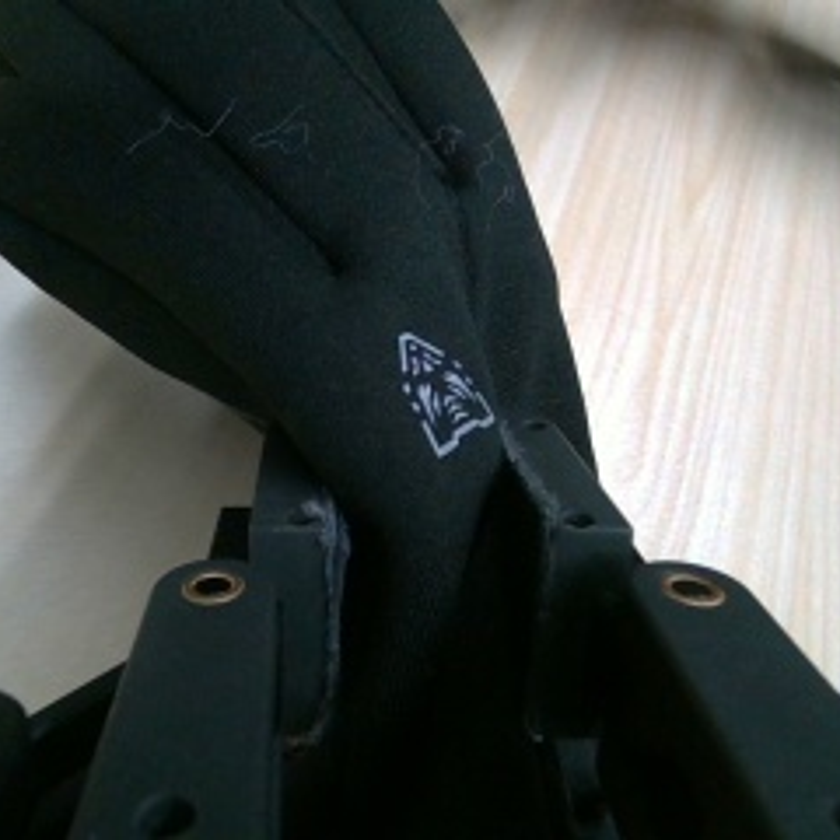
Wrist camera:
Moving the small white triangular logo horizontally to reach the glove: right or left?
Options: right | left
=> left
in the photo, does the small white triangular logo have to go down or up to get to the glove?
Options: up | down
=> up
